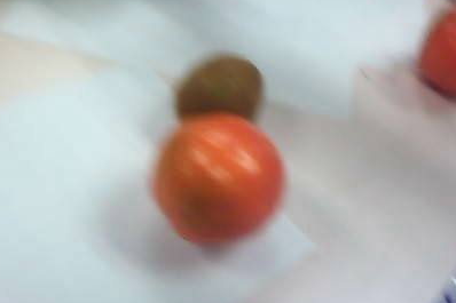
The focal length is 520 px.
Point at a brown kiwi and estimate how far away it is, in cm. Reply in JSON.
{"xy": [225, 85], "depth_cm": 34.3}
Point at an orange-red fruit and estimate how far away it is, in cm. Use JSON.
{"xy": [220, 176], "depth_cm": 25.9}
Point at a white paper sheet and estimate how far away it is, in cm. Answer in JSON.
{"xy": [18, 245], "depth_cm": 30.2}
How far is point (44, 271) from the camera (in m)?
0.293
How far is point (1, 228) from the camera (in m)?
0.307
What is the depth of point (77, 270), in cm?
29.7
